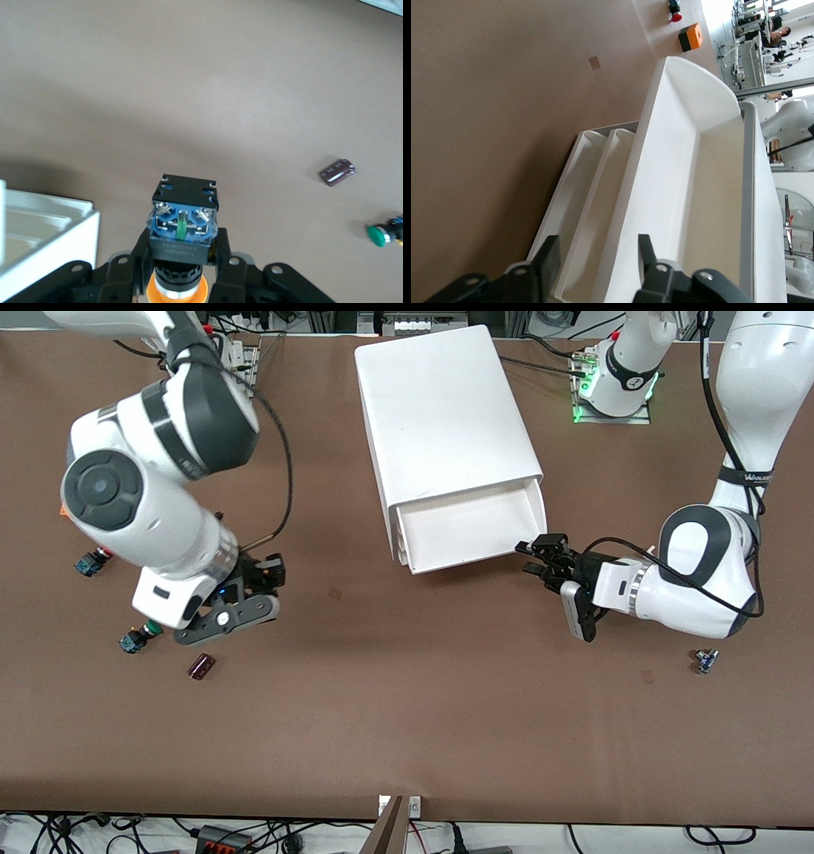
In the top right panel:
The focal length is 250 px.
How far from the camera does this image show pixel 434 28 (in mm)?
285

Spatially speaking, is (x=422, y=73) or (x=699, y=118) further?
(x=699, y=118)

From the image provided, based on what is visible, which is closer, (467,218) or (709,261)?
(709,261)

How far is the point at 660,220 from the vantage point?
0.259m

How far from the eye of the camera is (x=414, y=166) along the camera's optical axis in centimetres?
25.8

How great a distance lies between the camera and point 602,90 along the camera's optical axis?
0.533 meters

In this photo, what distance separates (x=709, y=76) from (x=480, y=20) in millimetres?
305

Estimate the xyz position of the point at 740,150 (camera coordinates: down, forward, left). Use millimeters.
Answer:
(-2, 310, -163)

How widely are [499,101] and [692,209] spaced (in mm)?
297

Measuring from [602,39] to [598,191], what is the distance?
0.362m

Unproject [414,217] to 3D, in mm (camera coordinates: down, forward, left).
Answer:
(68, 254, 206)

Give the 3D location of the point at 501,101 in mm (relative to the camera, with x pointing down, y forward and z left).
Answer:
(-70, 343, 155)

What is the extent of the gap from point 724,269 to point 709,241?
0.033 meters

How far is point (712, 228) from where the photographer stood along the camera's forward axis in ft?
0.935

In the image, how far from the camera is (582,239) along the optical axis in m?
0.327

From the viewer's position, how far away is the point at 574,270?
31.0cm

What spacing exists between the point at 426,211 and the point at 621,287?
227mm

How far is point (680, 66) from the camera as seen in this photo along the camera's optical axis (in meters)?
0.267

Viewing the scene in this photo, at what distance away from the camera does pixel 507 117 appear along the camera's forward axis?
34.8cm

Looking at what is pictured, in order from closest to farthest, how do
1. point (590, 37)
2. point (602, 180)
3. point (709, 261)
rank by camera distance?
point (709, 261) < point (602, 180) < point (590, 37)

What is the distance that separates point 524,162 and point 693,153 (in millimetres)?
246

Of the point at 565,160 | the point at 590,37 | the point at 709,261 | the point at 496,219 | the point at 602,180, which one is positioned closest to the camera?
the point at 709,261

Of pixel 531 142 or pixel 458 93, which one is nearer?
pixel 458 93
